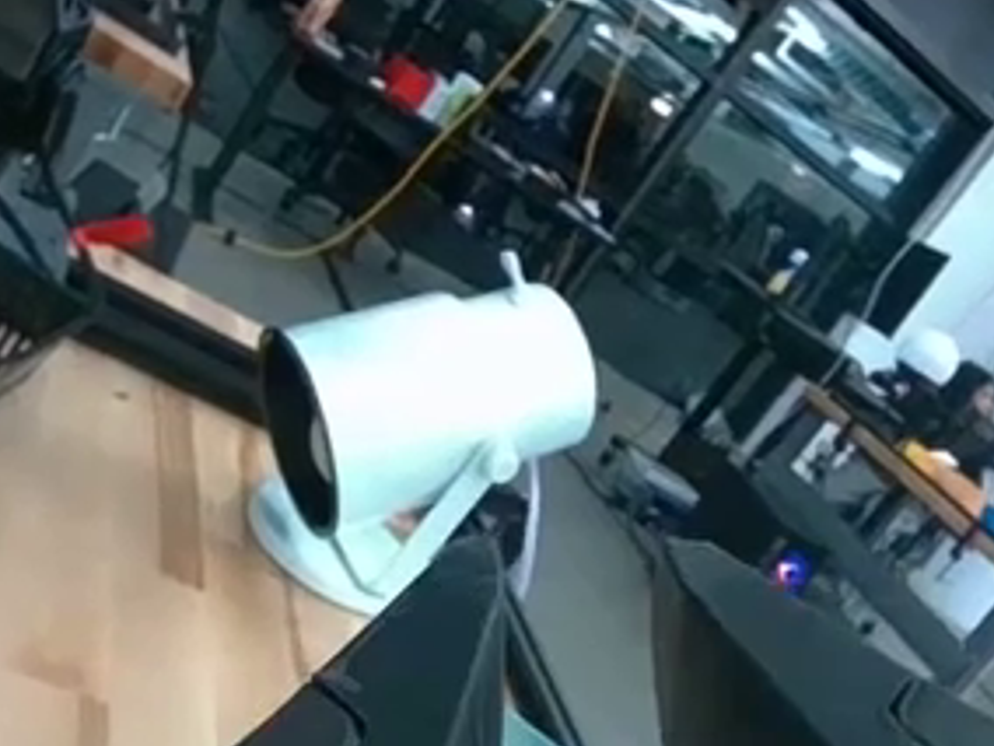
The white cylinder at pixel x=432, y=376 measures 9.0 cm across.
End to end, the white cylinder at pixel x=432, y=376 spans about 17.0 cm.
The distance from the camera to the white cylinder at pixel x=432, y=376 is 55.0 cm.
